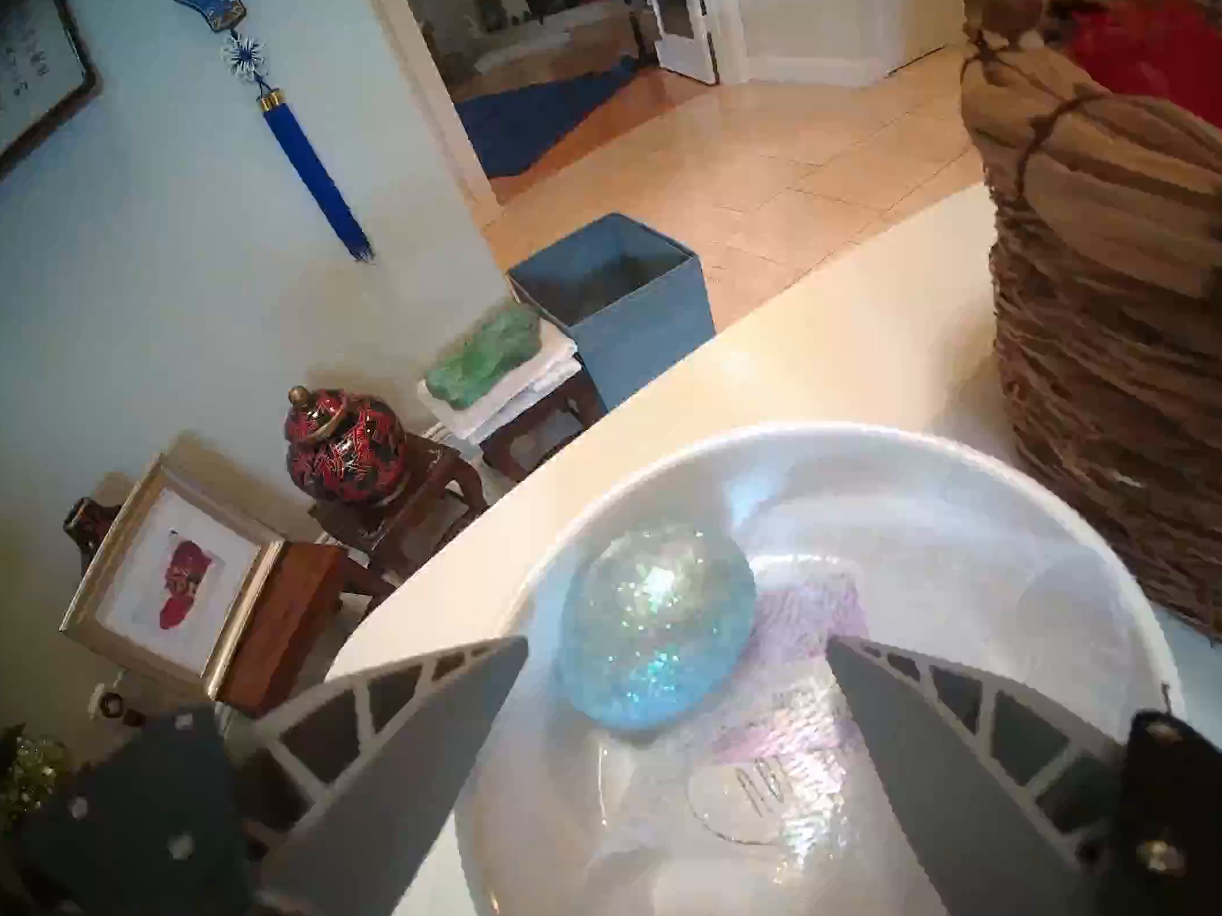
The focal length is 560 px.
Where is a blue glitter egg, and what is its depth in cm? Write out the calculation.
Pixel: (657, 625)
Edges: (644, 732), (669, 521)
Size in the image = √((669 − 644)² + (732 − 521)²) = 212 px
Physical size ≈ 4.8 cm
Distance from the camera = focal length × physical size / size in the image = 560 × 4.8 / 212 = 12.7 cm
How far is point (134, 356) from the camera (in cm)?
78.2
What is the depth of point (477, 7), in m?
4.46
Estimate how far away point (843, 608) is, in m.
0.14
